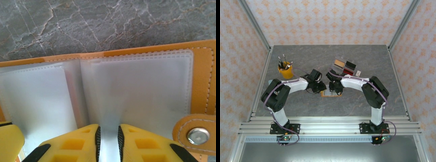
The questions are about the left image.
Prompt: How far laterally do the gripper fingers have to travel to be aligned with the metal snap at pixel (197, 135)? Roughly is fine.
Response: Right 5 centimeters.

